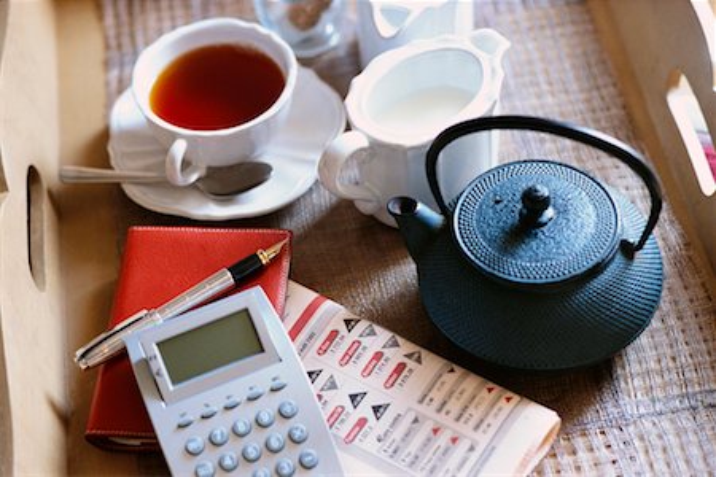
1. Camera-to-white saucer range?
(a) 43 inches
(b) 88 inches
(c) 30 inches
(d) 62 inches
a
2. Depth to the red leather notebook, please.
(a) 40 inches
(b) 26 inches
a
3. Check whether the distance from the camera to the silver teaspoon is below 100 inches.
(a) Yes
(b) No
a
